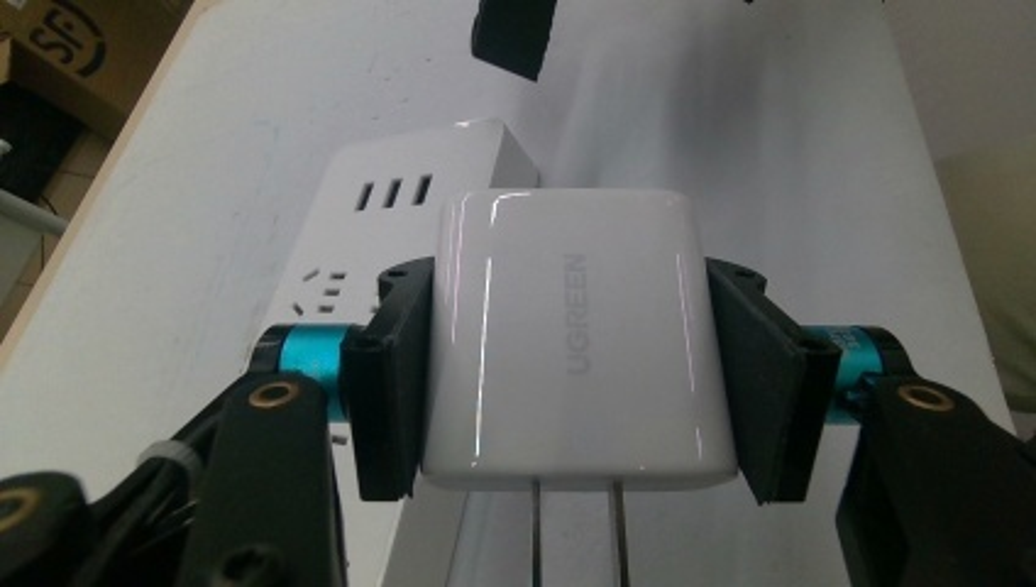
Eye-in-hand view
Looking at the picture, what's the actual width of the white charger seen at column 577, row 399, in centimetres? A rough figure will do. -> 4 centimetres.
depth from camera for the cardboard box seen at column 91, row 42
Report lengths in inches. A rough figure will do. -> 77 inches.
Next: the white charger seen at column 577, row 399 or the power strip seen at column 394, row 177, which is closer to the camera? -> The white charger.
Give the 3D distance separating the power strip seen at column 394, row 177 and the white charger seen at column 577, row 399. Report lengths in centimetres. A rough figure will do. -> 15 centimetres.
